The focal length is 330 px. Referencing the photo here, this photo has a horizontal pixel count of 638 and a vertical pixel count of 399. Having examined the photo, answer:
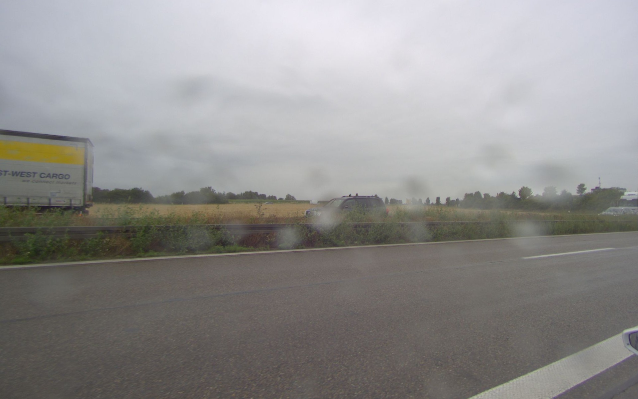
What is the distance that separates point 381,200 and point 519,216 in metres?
9.41

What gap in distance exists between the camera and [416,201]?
1524 cm

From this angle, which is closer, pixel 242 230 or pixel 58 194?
pixel 242 230

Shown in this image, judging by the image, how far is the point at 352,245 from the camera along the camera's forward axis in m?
11.3

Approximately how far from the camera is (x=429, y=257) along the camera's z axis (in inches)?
346

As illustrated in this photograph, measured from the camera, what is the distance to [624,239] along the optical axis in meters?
15.0

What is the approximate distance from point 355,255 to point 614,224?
2429 centimetres

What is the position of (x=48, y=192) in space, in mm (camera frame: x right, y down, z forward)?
(-11622, -373, 13933)

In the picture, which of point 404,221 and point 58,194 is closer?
point 404,221

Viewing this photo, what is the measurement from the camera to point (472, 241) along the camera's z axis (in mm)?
12883

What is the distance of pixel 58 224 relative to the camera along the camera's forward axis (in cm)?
781

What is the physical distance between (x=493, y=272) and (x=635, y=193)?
5824 centimetres

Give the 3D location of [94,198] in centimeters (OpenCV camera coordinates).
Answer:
(-1024, -16, 1476)

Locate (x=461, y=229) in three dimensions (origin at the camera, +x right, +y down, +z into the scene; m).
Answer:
(6.32, 1.19, 14.78)

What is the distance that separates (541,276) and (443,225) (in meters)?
7.50

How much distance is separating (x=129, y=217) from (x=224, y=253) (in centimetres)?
281

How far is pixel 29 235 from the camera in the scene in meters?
7.47

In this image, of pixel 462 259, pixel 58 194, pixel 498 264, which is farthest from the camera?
pixel 58 194

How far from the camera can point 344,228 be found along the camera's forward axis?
11.5 metres

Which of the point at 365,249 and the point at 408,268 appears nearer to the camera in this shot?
the point at 408,268

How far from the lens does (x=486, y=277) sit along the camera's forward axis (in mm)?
6672

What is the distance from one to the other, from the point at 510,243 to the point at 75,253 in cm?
1373

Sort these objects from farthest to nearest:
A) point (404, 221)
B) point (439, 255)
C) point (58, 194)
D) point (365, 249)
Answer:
point (58, 194) → point (404, 221) → point (365, 249) → point (439, 255)
